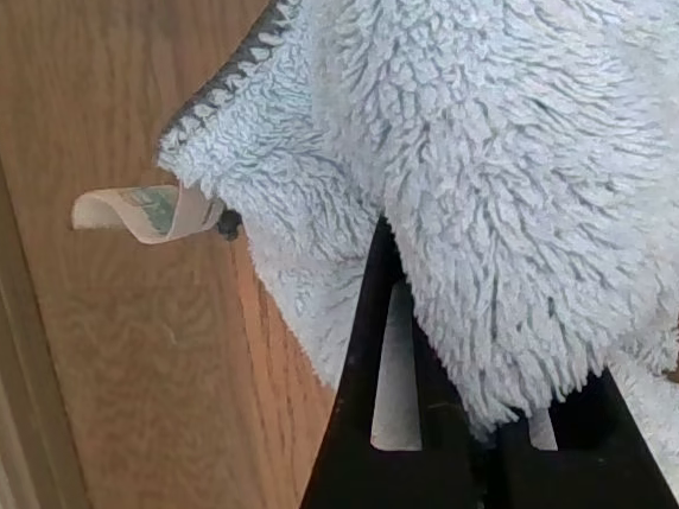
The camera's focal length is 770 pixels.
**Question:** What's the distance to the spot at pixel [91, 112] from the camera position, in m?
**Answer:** 0.466m

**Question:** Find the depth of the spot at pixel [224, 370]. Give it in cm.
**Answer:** 53.2cm

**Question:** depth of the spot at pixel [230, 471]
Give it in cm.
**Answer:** 57.0cm

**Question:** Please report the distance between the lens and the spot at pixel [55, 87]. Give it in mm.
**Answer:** 462mm

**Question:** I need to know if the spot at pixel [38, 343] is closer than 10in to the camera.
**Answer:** No

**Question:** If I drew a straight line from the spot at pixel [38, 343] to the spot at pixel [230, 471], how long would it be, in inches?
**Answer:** 6.4in

